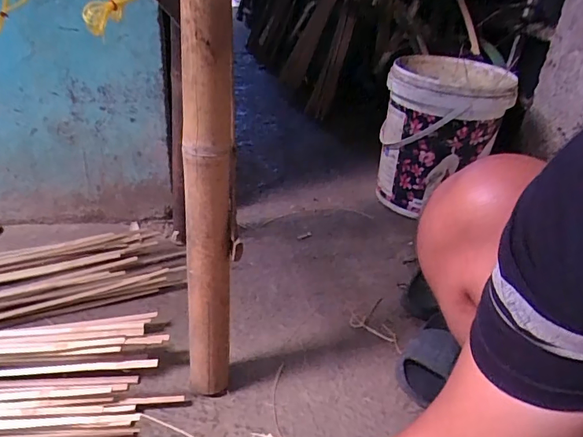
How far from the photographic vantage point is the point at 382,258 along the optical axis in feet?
3.588

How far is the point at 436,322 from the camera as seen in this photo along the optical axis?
2.864 feet

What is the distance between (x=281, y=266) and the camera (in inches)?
40.39

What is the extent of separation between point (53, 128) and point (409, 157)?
2.740 feet

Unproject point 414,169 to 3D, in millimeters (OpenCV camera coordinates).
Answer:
(323, -129, 1173)

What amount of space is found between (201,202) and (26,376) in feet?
1.202

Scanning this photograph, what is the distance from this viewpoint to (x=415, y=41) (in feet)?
5.726

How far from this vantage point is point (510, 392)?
0.987ft

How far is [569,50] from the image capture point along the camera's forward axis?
3.800 ft

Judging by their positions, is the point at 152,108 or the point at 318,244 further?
the point at 318,244

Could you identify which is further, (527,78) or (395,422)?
(527,78)

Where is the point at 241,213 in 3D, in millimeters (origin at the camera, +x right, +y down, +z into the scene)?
(-132, -13, 1187)

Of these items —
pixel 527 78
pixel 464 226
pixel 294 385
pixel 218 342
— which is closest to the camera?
pixel 464 226

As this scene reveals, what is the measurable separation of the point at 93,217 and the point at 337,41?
1.541 meters

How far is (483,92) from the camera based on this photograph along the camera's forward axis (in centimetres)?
101.9

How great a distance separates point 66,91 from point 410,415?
87.4 cm

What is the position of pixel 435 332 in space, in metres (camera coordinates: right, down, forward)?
(0.248, 0.196, 0.775)

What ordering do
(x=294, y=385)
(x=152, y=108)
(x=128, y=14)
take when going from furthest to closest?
(x=152, y=108), (x=128, y=14), (x=294, y=385)

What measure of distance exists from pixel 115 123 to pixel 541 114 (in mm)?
1136

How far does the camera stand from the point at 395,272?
1.063 meters

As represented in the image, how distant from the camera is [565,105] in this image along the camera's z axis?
117.7 centimetres

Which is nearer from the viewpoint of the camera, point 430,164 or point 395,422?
point 395,422

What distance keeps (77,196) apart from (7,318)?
347mm
